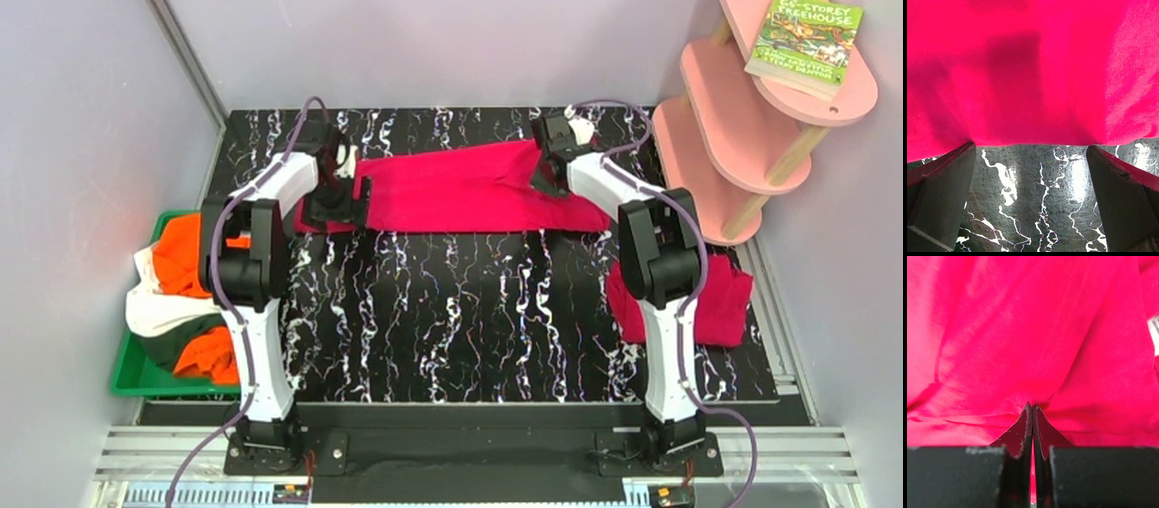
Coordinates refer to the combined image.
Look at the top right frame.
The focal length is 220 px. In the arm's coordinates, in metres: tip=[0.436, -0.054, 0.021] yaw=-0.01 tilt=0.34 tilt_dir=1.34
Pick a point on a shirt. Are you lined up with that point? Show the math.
Shirt: pixel (1033, 58)
Where the gripper would land: (1030, 142)
Offset right in the picture ≈ 0.000 m
Offset up in the picture ≈ 0.063 m
Picture right, in the arm's axes = (cos(yaw), sin(yaw)) = (cos(-0.01), sin(-0.01)) = (1.000, -0.010)
Picture up, in the arm's axes = (-sin(yaw), cos(yaw)) = (0.010, 1.000)
Move = offset right × picture right + offset up × picture up = 0.000 × (1.000, -0.010) + 0.063 × (0.010, 1.000) = (0.001, 0.063) m
Goal = tip + move = (0.436, -0.054) + (0.001, 0.063) = (0.437, 0.009) m
Length of the move = √(0.001² + 0.063²) = 0.063 m
Lined up (within 0.02 m)? 0.063 ≥ 0.02, so no
